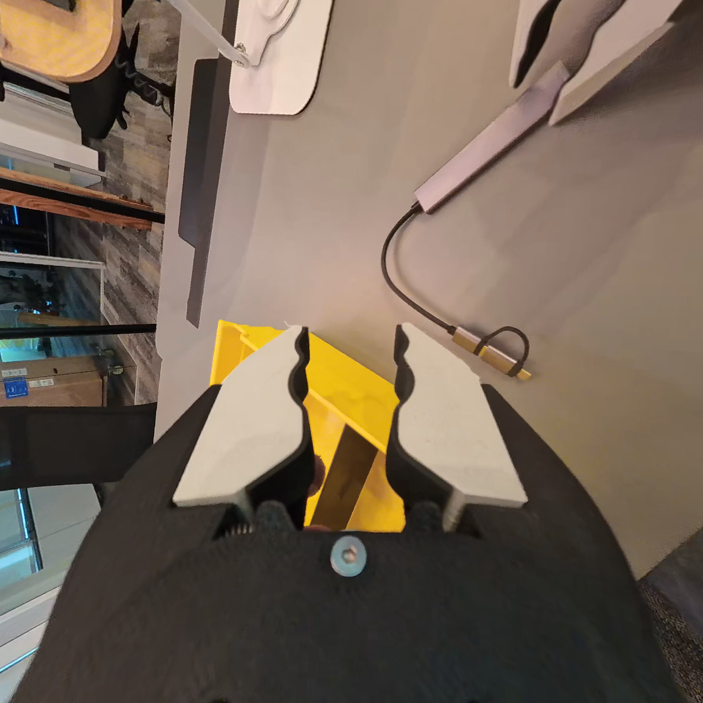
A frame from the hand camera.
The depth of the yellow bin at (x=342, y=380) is 23.2 cm.
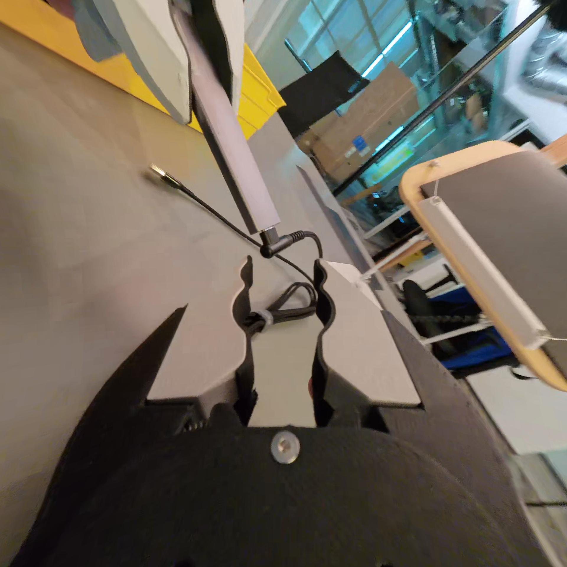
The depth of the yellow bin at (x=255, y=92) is 31.1 cm.
